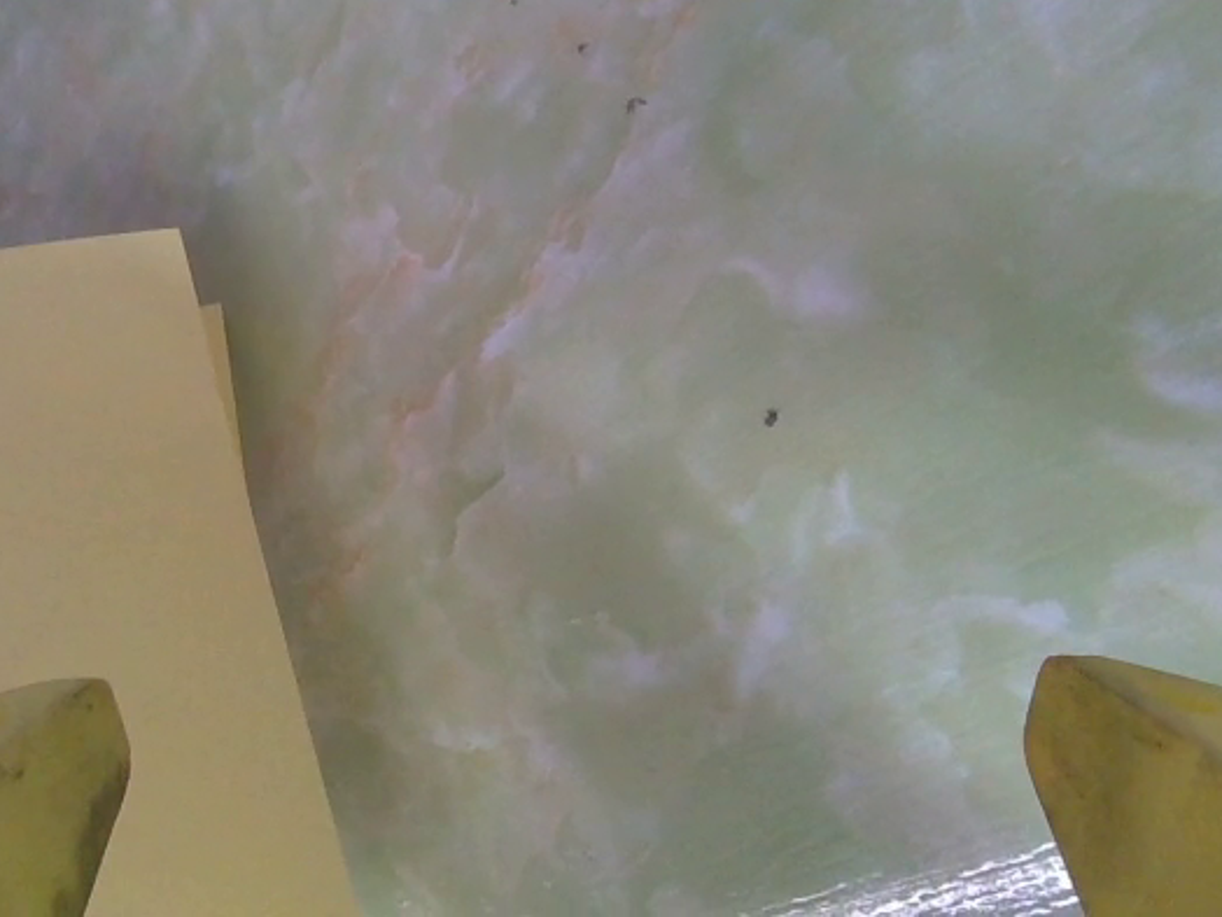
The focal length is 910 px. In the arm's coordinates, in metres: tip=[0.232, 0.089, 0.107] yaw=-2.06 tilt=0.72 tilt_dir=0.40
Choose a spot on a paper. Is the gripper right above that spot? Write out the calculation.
Paper: pixel (64, 570)
Spot straight below the gripper: (854, 541)
Offset right in the picture: about -0.159 m
Offset up in the picture: about -0.010 m
Picture right, in the arm's axes = (cos(yaw), sin(yaw)) = (cos(-2.06), sin(-2.06)) = (-0.470, -0.883)
Picture up, in the arm's axes = (-sin(yaw), cos(yaw)) = (0.883, -0.470)
Move = offset right * picture right + offset up * picture up = -0.159 * (-0.470, -0.883) + (-0.010) * (0.883, -0.470) = (0.066, 0.145) m
Goal = tip + move = (0.232, 0.089) + (0.066, 0.145) = (0.298, 0.234) m
Distance to move = sqrt(0.066^2 + 0.145^2) = 0.159 m
Lined up (within 0.02 m)? 0.159 >= 0.02, so no
